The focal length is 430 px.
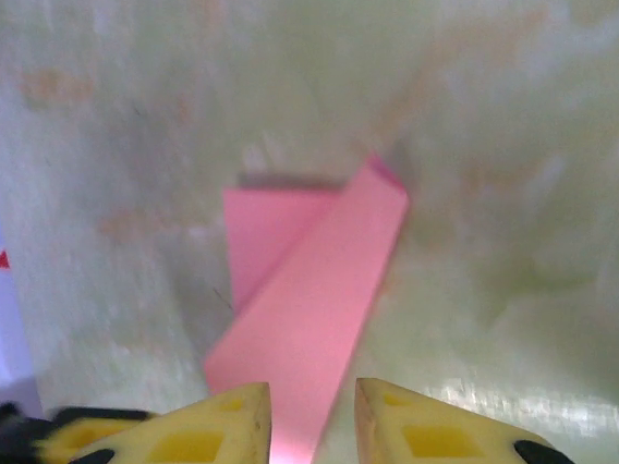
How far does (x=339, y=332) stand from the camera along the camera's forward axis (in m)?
0.146

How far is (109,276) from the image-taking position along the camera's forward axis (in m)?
0.305

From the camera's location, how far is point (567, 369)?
9.9 cm

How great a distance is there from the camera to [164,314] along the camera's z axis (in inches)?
9.83

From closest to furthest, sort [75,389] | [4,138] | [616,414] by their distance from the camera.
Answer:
1. [616,414]
2. [75,389]
3. [4,138]

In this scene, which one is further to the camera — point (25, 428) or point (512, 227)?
point (25, 428)

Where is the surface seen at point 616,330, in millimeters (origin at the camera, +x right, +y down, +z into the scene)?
(66, 21, 91)

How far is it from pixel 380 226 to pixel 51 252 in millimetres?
397

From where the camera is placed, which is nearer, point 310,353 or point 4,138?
point 310,353

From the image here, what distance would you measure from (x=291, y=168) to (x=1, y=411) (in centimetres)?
16.6

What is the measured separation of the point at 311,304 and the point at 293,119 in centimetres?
6.6

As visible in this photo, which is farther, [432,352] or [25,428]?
[25,428]

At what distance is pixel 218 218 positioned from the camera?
0.192 m

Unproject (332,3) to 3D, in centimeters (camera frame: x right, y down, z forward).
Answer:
(0.7, -7.0, 12.9)

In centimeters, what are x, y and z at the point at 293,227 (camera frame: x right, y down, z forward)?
(-0.6, -0.2, 15.6)

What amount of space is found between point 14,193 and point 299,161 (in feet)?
1.593

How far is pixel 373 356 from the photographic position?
5.52 inches

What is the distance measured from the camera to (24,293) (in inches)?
21.50

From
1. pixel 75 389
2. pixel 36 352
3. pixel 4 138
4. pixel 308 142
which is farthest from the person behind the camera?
pixel 36 352

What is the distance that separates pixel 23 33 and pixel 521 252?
1.434 feet

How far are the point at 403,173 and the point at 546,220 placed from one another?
0.039m

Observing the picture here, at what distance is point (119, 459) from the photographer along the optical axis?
2.42 inches

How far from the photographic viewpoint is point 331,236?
0.142 meters
